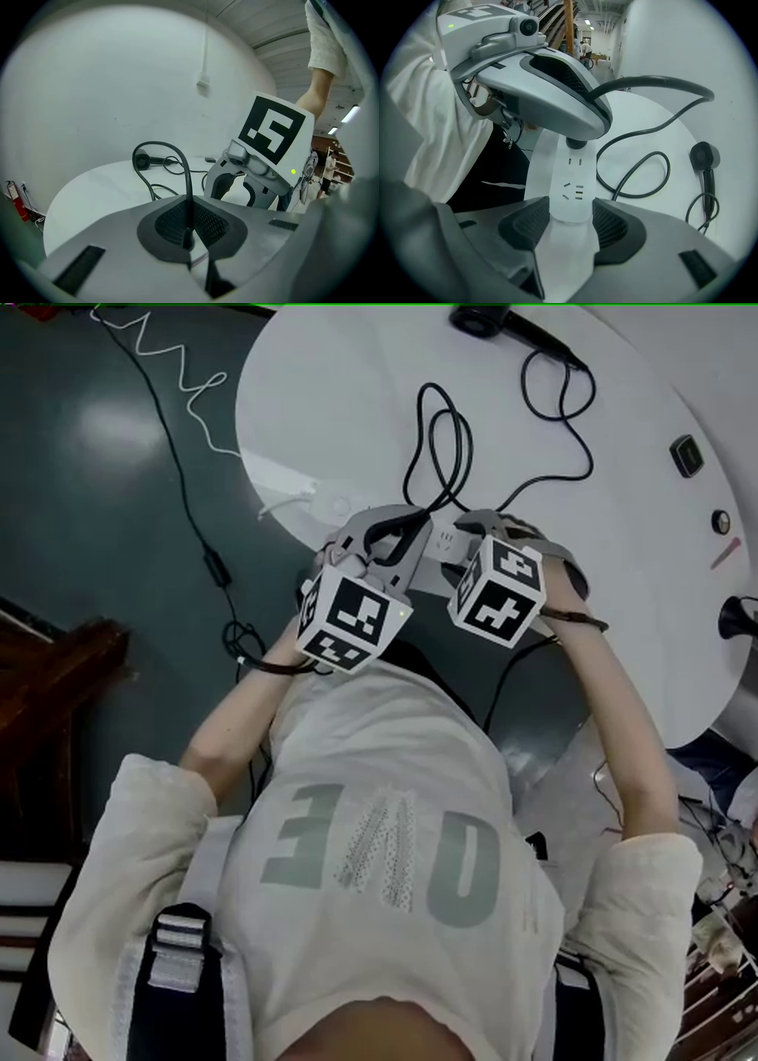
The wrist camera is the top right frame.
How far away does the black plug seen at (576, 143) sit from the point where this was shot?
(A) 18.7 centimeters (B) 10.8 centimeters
B
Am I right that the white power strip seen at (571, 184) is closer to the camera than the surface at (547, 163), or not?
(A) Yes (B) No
A
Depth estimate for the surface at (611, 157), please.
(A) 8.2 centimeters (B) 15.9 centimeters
B
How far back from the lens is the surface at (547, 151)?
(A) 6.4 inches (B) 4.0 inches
A
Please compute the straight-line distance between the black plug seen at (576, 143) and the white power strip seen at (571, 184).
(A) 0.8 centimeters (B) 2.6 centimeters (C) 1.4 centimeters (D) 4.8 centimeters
D
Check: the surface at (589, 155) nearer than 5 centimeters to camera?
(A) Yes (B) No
B
